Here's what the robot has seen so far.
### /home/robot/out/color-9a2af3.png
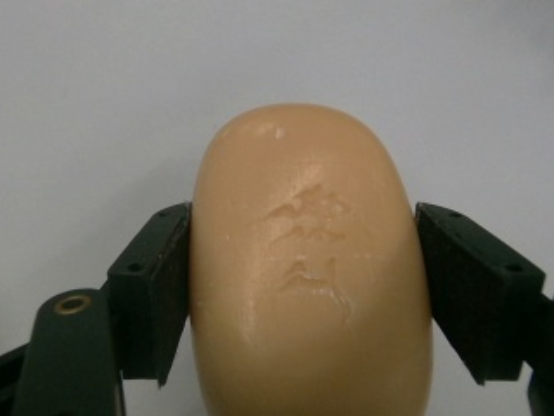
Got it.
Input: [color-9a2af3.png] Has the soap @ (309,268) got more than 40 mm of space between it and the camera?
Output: Yes
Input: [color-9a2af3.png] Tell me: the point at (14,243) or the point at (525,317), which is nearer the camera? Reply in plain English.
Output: The point at (525,317) is closer to the camera.
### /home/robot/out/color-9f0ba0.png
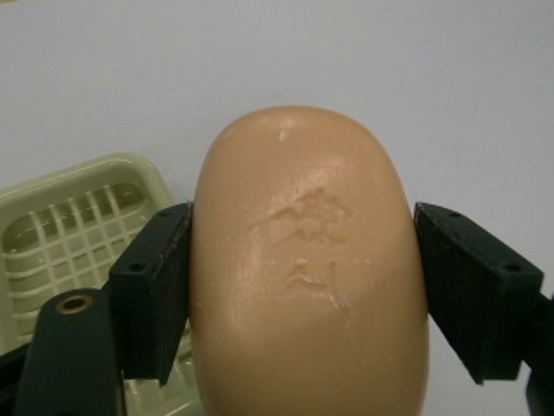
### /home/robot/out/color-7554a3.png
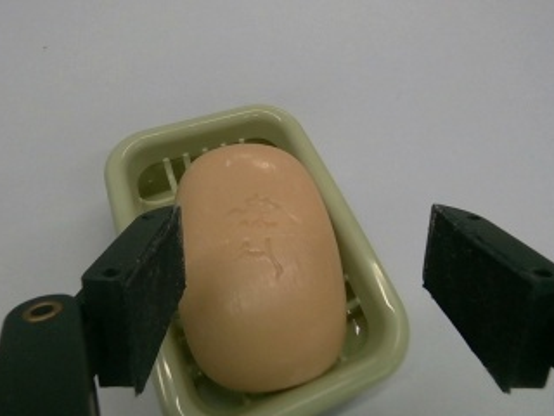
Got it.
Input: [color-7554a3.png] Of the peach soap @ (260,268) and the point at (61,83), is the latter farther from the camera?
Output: Yes
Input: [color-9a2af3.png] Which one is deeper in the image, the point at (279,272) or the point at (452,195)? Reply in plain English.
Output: Looks like the point at (452,195).
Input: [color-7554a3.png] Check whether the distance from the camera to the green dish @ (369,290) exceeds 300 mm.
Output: No
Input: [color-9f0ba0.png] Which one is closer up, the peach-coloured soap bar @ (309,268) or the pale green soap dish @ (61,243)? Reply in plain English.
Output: The peach-coloured soap bar, it seems.
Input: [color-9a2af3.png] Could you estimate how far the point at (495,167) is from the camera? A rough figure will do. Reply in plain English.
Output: That's 182 mm.
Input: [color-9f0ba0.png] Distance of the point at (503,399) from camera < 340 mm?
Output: Yes
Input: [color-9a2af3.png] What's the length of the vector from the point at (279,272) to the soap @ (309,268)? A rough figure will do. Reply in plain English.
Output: My estimate is 6 mm.
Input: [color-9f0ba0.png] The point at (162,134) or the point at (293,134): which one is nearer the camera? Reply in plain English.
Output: The point at (293,134) is closer to the camera.
